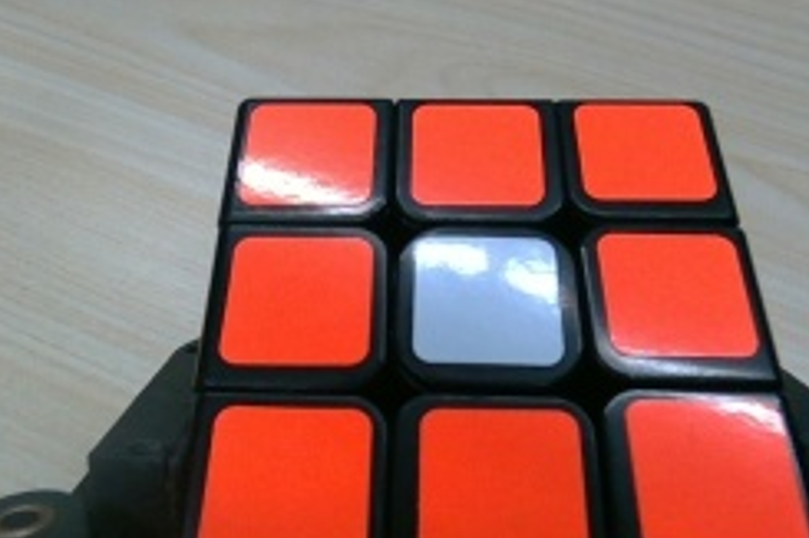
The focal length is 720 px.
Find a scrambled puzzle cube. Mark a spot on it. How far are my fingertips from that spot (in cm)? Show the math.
Where the fingertips would meet: pixel (455, 371), depth ≈ 11.2 cm
Scrambled puzzle cube: pixel (493, 457), depth ≈ 6.3 cm
Forward = object depth − fingertip depth = 6.3 − 11.2 = -4.9 cm
Right of the fingertips ≈ 0.0 cm
Down from the fingertips ≈ 0.5 cm
Straight-line distance = √(forward² + right² + down²) = √((-4.9)² + 0.0² + 0.5²) = 4.9 cm
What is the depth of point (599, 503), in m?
0.061
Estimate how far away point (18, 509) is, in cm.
6.5
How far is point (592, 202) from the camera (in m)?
0.078
